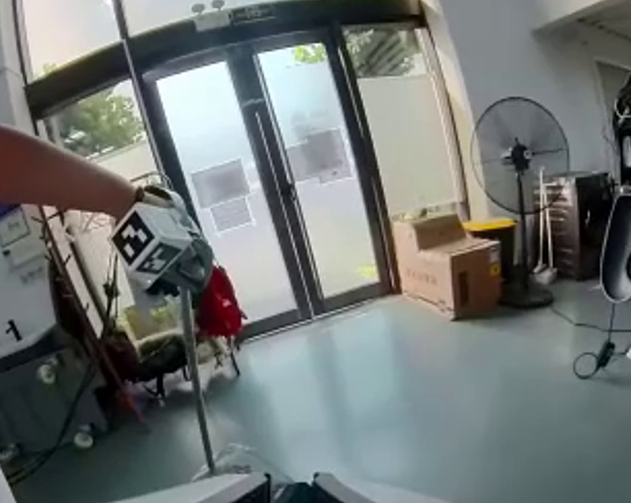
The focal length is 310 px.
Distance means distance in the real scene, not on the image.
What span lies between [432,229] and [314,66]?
62.64 inches

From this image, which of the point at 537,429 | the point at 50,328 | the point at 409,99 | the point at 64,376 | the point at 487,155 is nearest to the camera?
the point at 537,429

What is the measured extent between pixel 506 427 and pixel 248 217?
7.140ft

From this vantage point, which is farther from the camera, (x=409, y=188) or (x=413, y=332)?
(x=409, y=188)

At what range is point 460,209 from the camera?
290.3 cm

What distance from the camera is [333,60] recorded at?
248.2cm

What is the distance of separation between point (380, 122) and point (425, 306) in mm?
1561

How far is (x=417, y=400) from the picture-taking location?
134.3 centimetres

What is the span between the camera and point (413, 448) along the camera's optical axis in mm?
1060

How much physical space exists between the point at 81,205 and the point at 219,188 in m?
2.14

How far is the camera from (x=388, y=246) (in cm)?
271.4

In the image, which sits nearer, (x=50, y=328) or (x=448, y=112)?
(x=50, y=328)

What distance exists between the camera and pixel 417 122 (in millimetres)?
2737

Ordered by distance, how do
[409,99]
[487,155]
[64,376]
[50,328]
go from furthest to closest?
1. [409,99]
2. [487,155]
3. [50,328]
4. [64,376]

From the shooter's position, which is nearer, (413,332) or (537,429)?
(537,429)

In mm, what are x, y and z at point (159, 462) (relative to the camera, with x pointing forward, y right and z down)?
(1260, -806, 1059)

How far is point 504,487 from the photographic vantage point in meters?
0.77

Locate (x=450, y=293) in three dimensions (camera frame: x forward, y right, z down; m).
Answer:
(2.050, 0.919, 0.263)

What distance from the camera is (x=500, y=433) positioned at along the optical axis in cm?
100.7

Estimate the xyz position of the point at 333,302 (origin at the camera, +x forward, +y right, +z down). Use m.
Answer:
(2.711, 0.155, 0.433)

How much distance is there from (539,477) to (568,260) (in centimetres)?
203.3

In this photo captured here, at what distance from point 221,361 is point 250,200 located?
127.0 cm

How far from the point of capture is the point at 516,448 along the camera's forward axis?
2.994ft
